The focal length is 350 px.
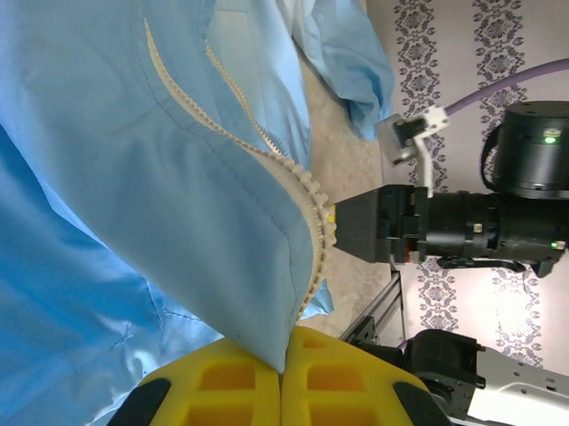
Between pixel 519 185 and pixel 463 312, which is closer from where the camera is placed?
pixel 519 185

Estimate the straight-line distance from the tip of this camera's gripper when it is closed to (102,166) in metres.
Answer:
0.084

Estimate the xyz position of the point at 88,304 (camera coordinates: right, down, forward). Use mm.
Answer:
(-92, 43, 168)

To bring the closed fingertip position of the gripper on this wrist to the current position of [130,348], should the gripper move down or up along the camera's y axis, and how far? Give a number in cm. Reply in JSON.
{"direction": "down", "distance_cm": 3.4}

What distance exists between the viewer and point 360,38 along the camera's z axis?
0.481 metres

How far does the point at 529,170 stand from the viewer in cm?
24.5

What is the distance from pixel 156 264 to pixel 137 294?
107 mm

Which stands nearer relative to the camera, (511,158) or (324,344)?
(324,344)

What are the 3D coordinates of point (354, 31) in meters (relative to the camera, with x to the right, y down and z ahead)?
(0.104, -0.253, 0.476)

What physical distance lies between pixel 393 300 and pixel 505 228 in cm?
44.3

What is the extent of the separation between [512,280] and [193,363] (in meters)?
0.714

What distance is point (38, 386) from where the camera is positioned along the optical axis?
146 mm

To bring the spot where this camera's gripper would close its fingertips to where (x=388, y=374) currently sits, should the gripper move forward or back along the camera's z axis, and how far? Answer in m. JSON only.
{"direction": "back", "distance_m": 0.027}

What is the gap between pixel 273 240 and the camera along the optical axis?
9.2cm

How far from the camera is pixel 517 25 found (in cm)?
57.6

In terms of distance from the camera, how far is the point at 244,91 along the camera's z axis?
0.900 ft

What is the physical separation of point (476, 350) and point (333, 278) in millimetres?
178

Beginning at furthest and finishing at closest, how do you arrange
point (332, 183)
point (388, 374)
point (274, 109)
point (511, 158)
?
point (332, 183) → point (274, 109) → point (511, 158) → point (388, 374)

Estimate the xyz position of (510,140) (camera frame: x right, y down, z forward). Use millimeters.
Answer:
(168, -54, 250)

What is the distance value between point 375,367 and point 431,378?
36.2 centimetres

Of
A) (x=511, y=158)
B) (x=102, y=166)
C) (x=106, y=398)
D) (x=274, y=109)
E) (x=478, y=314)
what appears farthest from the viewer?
(x=478, y=314)

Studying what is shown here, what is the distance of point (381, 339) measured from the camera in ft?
1.972

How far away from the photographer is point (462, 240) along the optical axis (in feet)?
0.901

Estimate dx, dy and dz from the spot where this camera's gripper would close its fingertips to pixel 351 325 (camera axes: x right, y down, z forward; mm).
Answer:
(101, 119, 395)

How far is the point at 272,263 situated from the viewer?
88mm

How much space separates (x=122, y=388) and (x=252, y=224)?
0.131 meters

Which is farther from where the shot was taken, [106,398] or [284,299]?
[106,398]
